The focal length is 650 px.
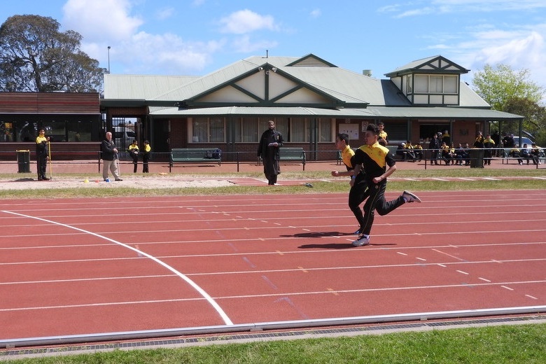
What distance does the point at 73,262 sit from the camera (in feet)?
30.1

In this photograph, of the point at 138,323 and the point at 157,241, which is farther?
the point at 157,241

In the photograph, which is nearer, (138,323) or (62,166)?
(138,323)

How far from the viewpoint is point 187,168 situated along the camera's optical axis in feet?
106

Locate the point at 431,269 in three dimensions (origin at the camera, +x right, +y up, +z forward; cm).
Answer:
(212, -117, 865)

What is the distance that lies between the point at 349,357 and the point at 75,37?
7494 centimetres

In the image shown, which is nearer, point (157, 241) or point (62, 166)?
point (157, 241)

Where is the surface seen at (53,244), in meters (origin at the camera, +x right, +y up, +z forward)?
(-3.59, -1.02, 10.57)

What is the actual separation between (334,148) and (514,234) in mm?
28779

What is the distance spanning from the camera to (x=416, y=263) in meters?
9.02

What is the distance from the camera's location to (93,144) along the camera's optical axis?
38656mm

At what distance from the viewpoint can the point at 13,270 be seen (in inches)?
339

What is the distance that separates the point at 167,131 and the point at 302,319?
34.4 metres

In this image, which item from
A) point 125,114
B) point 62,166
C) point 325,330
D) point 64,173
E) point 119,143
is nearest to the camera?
point 325,330

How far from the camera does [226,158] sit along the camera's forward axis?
1454 inches

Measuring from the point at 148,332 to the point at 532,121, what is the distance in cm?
6775

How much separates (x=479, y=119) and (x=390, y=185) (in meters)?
23.9

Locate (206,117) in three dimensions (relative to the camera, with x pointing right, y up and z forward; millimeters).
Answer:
(-3846, 3725, 37188)

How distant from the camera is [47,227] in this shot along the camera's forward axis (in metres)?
12.5

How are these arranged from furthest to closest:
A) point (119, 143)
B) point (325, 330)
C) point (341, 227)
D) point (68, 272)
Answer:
point (119, 143) > point (341, 227) > point (68, 272) > point (325, 330)

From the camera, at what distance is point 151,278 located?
26.7ft

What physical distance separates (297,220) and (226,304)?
22.1ft

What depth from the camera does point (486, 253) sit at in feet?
32.4
